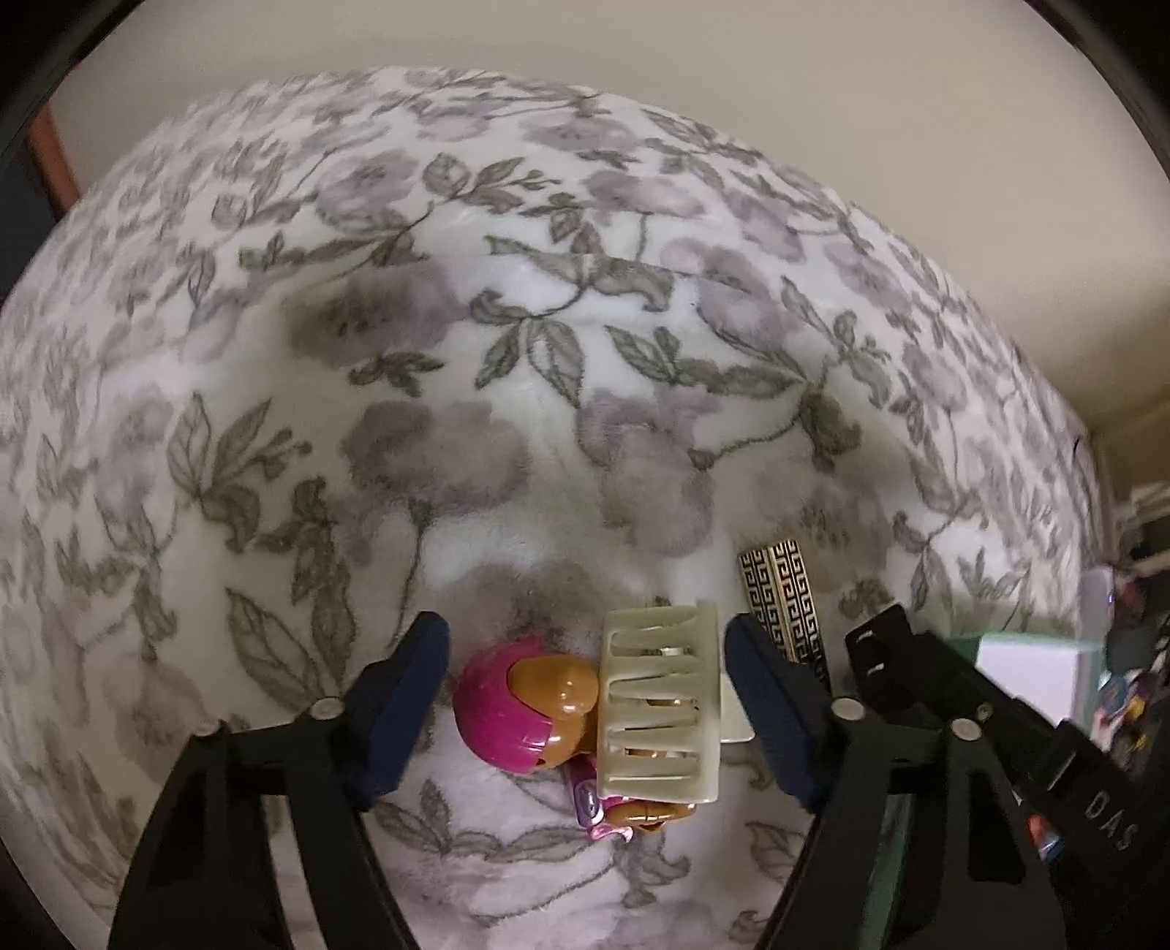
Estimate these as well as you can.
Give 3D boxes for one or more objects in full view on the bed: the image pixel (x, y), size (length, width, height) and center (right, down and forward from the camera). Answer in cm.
- cream plastic hair clip: [659, 739], [4.7, 2.5, 5.3], [1.5, 5.9, 10.9] cm

